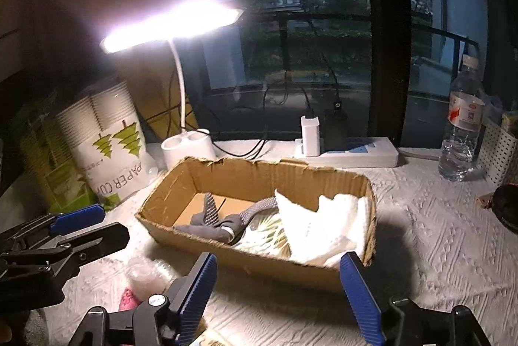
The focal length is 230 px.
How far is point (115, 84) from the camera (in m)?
0.27
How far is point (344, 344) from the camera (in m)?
0.17
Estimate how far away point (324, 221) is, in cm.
22.8
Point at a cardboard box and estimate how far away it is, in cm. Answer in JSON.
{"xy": [251, 181], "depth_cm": 31.2}
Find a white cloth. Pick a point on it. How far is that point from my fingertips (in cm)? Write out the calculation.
Where the fingertips would meet: pixel (280, 257), depth ≈ 12.9 cm
White cloth: pixel (319, 235), depth ≈ 21.1 cm
Ahead = object depth - fingertip depth = 21.1 - 12.9 = 8.2 cm
Right of the fingertips ≈ 3.8 cm
Down from the fingertips ≈ 0.2 cm
Distance = √(ahead² + right² + down²) = √(8.2² + 3.8² + 0.2²) = 9.0 cm
